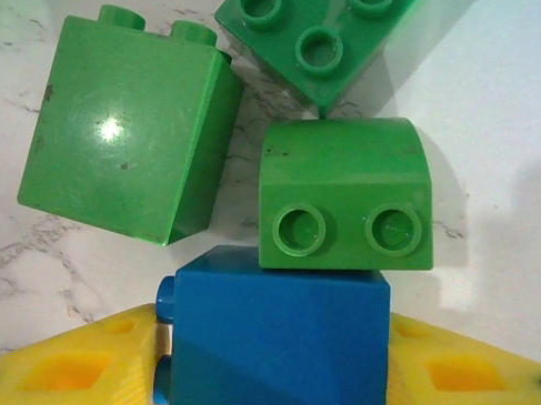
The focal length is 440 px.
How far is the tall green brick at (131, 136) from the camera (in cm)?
8.1
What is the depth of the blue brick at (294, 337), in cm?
7.7
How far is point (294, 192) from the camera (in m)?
0.081
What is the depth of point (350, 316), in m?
0.075
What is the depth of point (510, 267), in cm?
10.2
